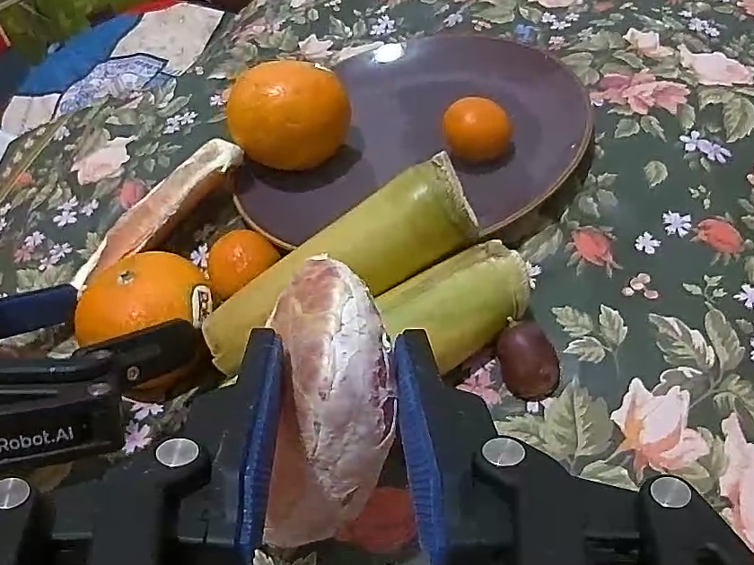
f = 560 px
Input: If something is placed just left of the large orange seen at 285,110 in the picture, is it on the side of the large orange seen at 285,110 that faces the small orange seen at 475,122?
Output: No.
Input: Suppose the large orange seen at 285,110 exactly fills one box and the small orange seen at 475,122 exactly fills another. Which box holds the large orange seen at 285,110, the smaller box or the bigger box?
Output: The bigger box.
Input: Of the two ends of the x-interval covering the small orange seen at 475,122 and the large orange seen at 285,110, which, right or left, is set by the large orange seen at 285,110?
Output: Left.
